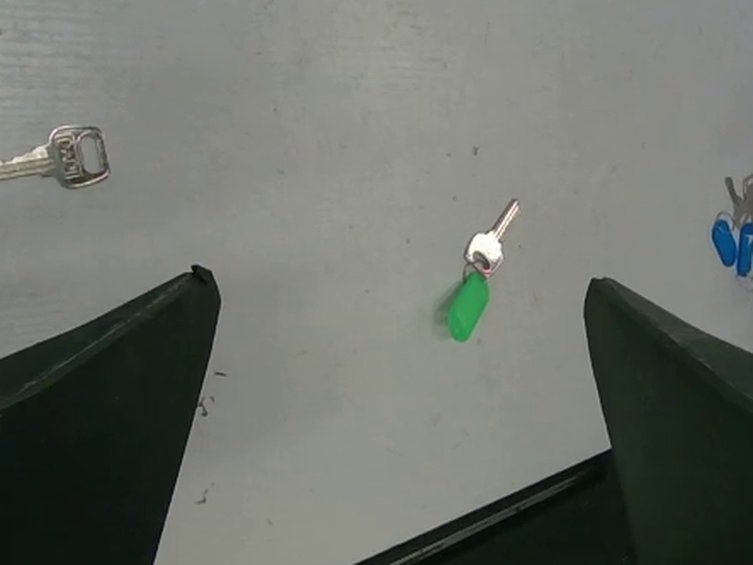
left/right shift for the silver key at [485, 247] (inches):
1.6 right
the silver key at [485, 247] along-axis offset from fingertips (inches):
6.1
